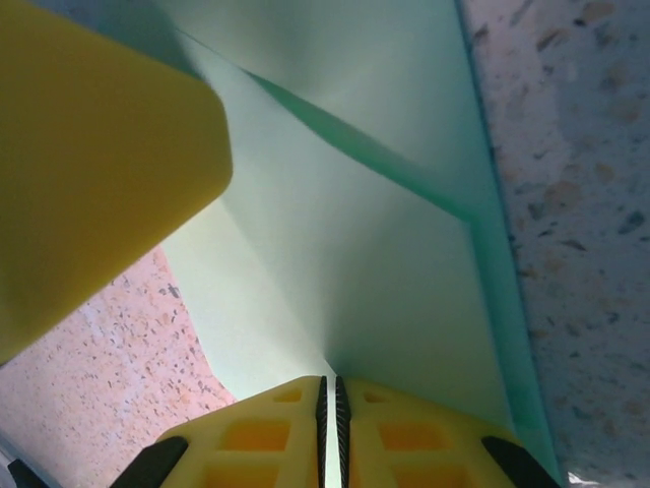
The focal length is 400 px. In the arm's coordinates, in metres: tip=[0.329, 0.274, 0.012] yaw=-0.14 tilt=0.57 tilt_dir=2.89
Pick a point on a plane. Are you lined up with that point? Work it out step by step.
Plane: pixel (355, 254)
Going straight down, the gripper lands at: (338, 389)
Gap right in the image ~ 0.004 m
Gap up in the image ~ 0.037 m
Image right, in the arm's axes = (cos(yaw), sin(yaw)) = (cos(-0.14), sin(-0.14)) = (0.990, -0.140)
Image up, in the arm's axes = (-sin(yaw), cos(yaw)) = (0.140, 0.990)
Move = gap right * image right + gap up * image up = 0.004 * (0.990, -0.140) + 0.037 * (0.140, 0.990) = (0.009, 0.036) m
Goal = tip + move = (0.329, 0.274) + (0.009, 0.036) = (0.338, 0.310) m
Distance to move = sqrt(0.009**2 + 0.036**2) = 0.037 m
Lined up (within 0.02 m)? 0.037 >= 0.02, so no
